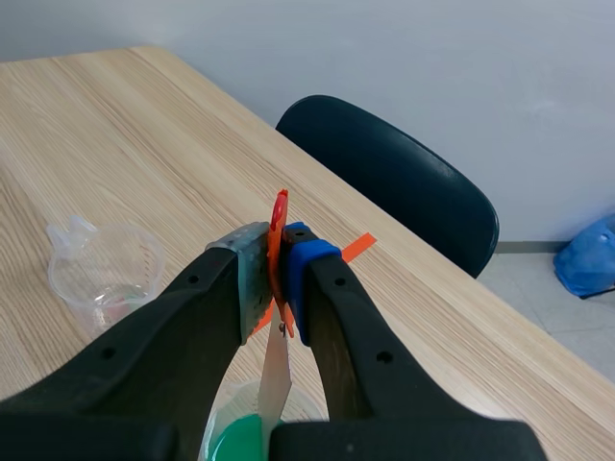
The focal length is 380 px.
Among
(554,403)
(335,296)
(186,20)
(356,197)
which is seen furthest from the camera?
(186,20)

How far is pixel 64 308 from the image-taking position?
0.38 meters

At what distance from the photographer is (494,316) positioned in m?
0.50

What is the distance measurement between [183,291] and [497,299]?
530 mm

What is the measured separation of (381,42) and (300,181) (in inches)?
19.91

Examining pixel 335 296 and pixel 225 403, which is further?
pixel 225 403

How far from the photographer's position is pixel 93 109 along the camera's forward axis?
1.998 feet

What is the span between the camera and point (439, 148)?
3.833ft

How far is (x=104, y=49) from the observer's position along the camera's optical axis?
31.05 inches

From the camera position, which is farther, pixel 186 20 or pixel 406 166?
pixel 186 20

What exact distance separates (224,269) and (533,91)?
125.3cm

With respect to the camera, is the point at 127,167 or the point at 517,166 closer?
the point at 127,167

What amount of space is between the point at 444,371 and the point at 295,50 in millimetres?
754

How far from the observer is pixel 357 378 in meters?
0.06

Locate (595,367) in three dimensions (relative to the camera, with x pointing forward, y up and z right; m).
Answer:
(1.394, -0.524, 1.061)

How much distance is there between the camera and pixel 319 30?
2.785 ft

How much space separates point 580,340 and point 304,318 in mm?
1773

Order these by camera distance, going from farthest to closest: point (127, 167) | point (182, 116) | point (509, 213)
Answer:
point (509, 213), point (182, 116), point (127, 167)

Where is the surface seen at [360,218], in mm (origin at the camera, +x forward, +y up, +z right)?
(573, 15, 72)

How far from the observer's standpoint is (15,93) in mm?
593

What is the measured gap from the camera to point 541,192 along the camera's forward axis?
4.639 feet

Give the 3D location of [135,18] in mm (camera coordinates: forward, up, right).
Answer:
(764, 432, -365)

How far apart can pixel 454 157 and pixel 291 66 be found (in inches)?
24.03
